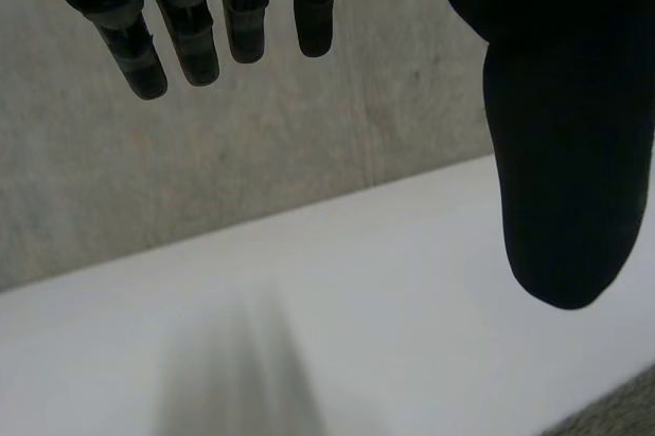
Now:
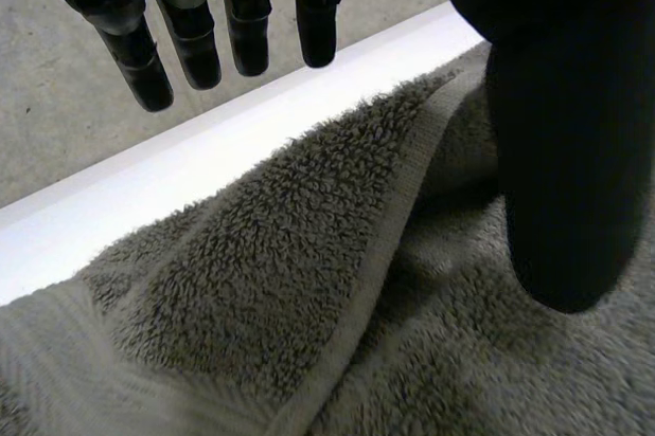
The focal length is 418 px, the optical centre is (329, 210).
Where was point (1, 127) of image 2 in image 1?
[195, 170]
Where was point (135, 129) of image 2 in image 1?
[306, 191]
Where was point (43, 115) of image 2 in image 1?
[232, 165]
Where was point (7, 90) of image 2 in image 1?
[210, 137]
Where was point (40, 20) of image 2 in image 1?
[257, 79]
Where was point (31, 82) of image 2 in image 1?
[231, 133]
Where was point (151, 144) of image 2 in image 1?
[321, 212]
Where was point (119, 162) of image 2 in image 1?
[290, 226]
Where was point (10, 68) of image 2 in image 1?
[218, 118]
